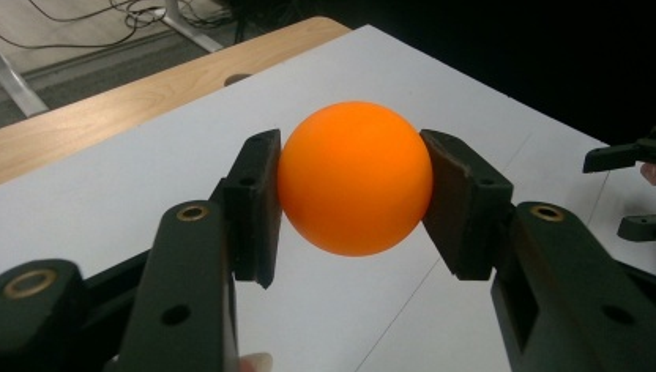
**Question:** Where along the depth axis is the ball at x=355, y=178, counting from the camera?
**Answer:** 9.0 centimetres.

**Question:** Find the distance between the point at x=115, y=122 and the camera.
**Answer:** 37.3 centimetres.

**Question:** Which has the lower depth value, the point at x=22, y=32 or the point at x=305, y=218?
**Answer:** The point at x=305, y=218.

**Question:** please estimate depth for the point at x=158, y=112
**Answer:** 39.3 centimetres.

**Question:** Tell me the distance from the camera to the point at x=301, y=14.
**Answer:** 149.7 centimetres.

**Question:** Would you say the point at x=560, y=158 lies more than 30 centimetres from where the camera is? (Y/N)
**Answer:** Y.

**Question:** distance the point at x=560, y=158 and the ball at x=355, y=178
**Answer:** 41.4 centimetres.

